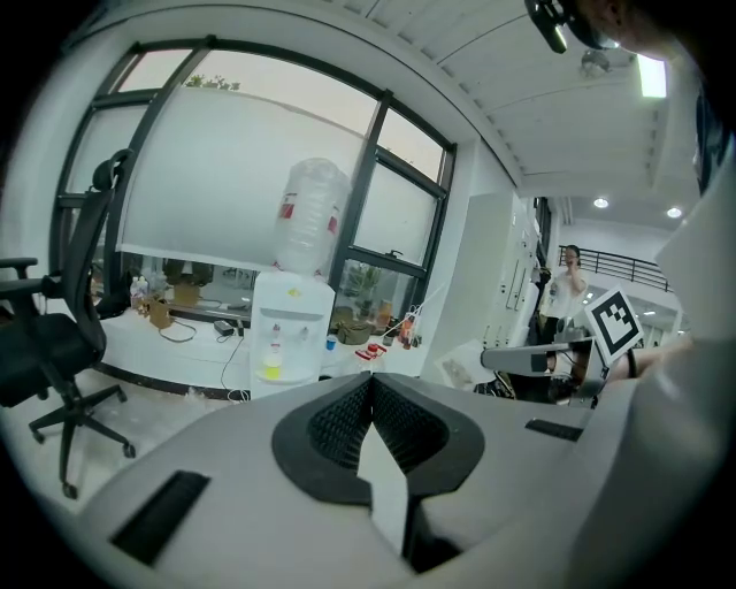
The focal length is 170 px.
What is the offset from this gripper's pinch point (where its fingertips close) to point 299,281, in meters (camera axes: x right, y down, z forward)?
(-0.275, -0.096, 0.531)

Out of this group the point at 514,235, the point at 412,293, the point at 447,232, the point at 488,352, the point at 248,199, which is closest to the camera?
the point at 488,352

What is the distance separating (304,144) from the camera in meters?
0.984

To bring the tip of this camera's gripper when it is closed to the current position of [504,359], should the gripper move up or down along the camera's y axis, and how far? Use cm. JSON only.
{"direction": "down", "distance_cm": 2.6}

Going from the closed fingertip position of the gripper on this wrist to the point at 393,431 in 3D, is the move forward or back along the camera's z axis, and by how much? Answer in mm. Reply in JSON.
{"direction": "back", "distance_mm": 32}

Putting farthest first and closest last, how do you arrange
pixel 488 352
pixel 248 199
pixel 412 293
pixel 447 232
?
pixel 412 293
pixel 447 232
pixel 248 199
pixel 488 352

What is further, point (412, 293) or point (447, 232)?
point (412, 293)

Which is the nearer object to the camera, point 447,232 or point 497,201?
point 497,201

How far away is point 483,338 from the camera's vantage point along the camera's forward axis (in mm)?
1172

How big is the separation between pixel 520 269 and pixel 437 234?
873 mm

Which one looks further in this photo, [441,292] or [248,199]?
[441,292]

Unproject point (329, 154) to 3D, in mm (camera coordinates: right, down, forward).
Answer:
(-296, -1038, 1089)

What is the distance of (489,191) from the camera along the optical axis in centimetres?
154.9

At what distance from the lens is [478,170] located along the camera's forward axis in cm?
140.9

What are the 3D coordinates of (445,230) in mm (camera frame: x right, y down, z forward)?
(777, -626, 1620)

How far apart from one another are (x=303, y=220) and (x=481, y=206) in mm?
1506

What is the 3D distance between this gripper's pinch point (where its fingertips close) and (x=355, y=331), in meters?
1.186

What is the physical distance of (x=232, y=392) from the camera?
0.815 m

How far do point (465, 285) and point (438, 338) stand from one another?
53.2cm

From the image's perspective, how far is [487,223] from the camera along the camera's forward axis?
123.9cm

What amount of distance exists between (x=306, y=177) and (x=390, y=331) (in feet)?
4.187

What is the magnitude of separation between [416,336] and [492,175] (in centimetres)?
205.4

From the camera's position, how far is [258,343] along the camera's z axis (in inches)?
23.48

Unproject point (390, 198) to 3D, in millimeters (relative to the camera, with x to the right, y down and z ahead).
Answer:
(187, -814, 1388)

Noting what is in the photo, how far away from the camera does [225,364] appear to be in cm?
77.5

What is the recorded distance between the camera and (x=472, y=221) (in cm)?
136.9

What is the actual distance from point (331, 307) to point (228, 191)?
1.056 meters
